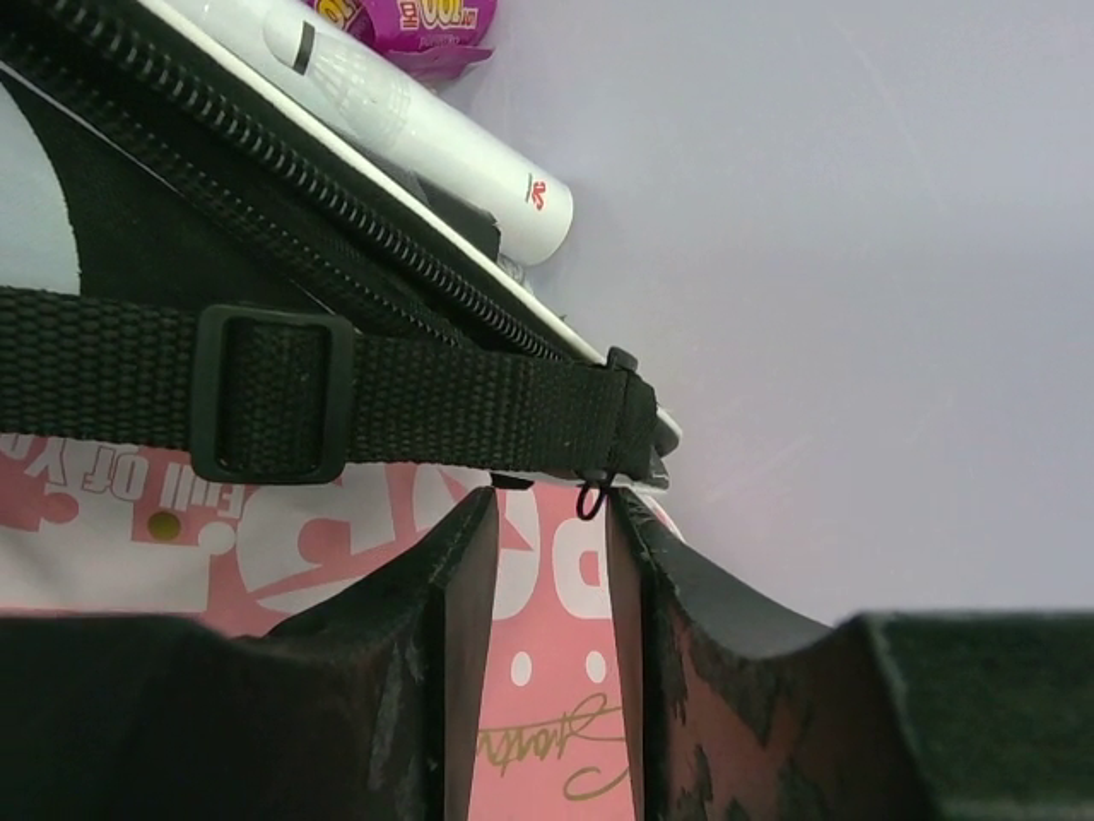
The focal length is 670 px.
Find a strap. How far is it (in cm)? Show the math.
Location: (276, 397)
Opposite edges: (318, 481), (331, 317)
Apparent span = √((331 - 318)² + (481 - 317)²) = 165 px
Actual span ≈ 2.5 cm
Distance from the camera = focal length × actual span / apparent span = 670 × 2.5 / 165 = 10.2 cm
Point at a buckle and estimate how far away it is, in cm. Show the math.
Location: (214, 324)
Opposite edges: (267, 483), (276, 312)
Apparent span = √((276 - 267)² + (483 - 312)²) = 171 px
Actual span ≈ 2.5 cm
Distance from the camera = focal length × actual span / apparent span = 670 × 2.5 / 171 = 9.8 cm
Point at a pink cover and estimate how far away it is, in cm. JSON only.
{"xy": [108, 525], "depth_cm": 23.2}
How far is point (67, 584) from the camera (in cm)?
21.6
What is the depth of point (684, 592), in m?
0.086
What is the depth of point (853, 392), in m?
0.456
